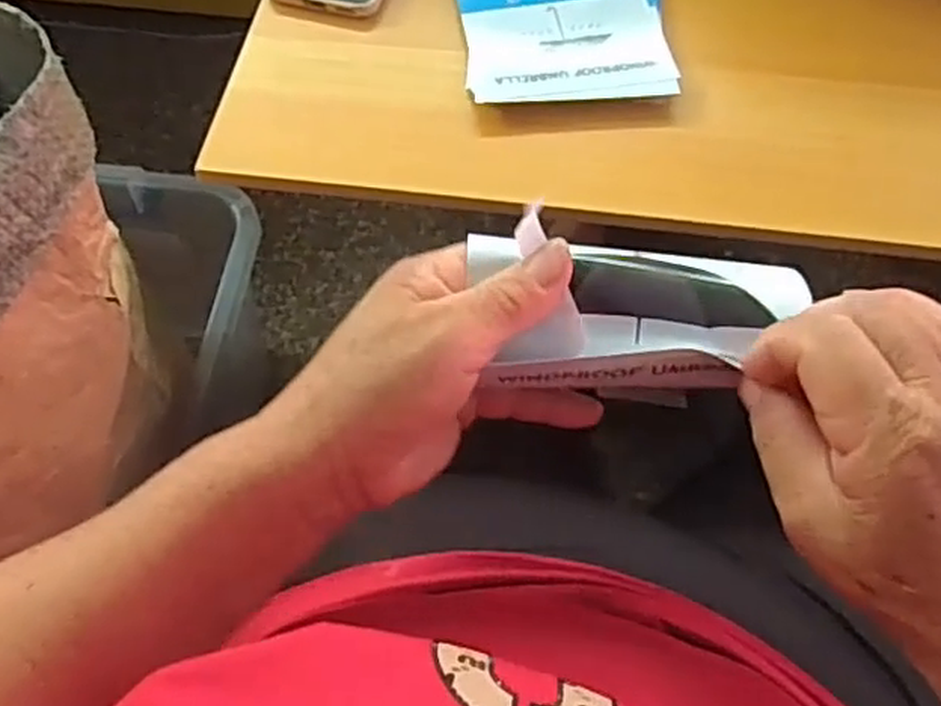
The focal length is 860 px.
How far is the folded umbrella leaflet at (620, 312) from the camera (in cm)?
30.0
